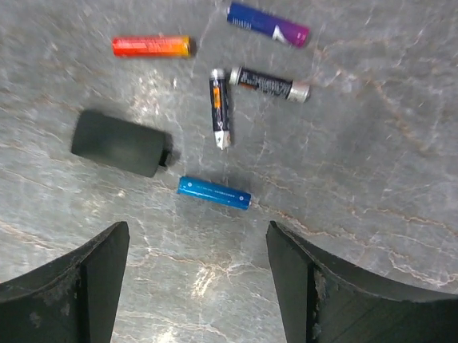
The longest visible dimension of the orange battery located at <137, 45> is 4.3 cm.
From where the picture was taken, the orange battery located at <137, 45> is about 16.9 cm away.
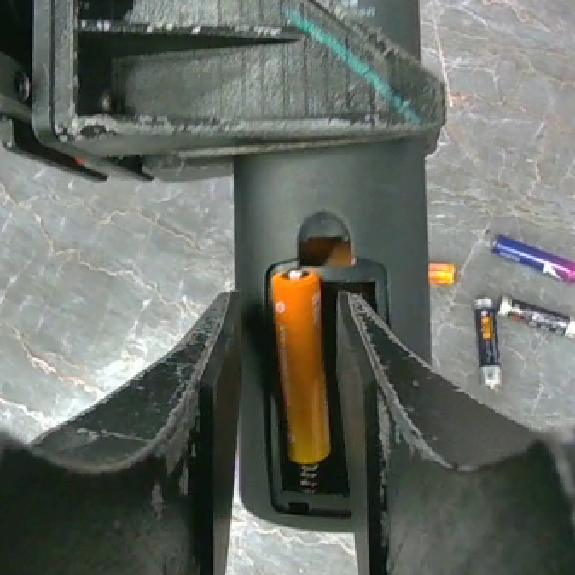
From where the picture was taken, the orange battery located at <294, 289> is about 14.0 cm away.
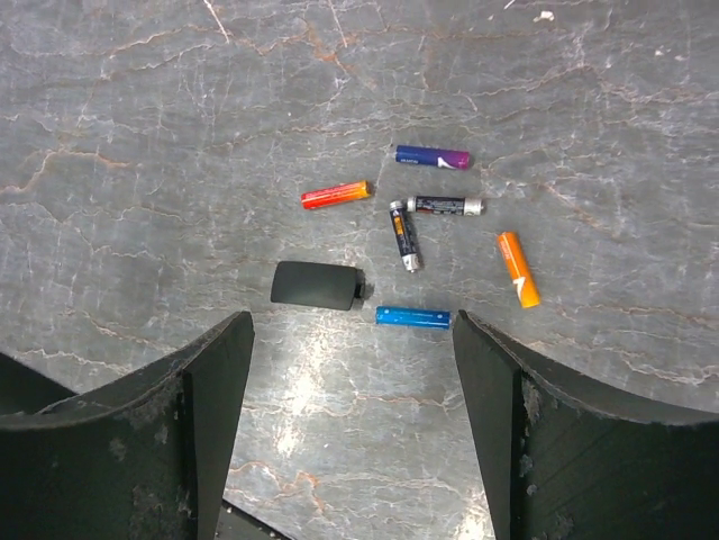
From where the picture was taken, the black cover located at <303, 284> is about 27.4 cm away.
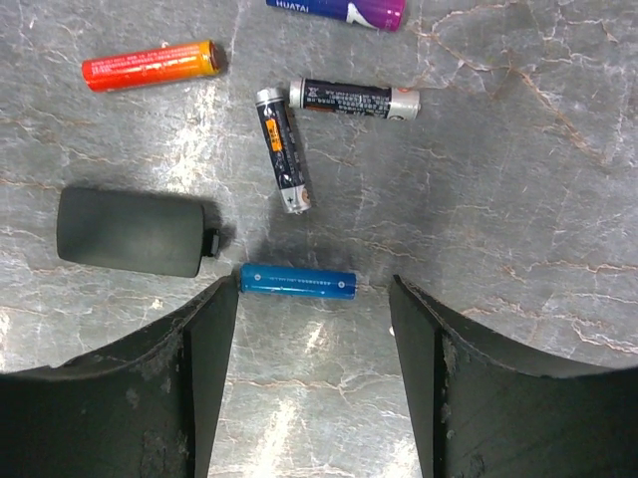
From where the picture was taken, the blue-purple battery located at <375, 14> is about 11.9 cm away.
